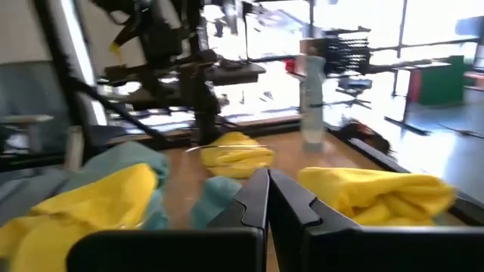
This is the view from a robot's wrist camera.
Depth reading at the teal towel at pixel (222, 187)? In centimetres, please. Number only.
40.9

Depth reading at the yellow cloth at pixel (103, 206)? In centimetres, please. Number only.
36.3

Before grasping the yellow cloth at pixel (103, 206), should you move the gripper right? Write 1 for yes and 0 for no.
0

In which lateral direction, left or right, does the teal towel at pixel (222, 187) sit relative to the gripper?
left

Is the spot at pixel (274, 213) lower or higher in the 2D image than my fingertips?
lower

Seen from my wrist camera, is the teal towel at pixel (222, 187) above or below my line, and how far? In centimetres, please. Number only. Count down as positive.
16.8

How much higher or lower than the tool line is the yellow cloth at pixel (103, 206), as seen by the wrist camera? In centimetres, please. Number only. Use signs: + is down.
17.0

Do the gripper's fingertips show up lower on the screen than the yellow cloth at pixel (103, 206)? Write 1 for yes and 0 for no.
0

